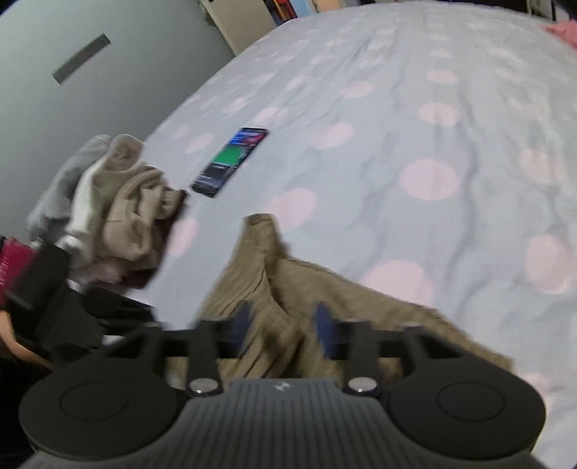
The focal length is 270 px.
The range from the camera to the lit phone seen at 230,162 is 442 millimeters.
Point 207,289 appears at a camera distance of 332 millimeters.
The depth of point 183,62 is 1437 millimeters.
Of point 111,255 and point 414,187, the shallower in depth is point 414,187.
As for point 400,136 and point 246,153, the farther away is point 246,153.
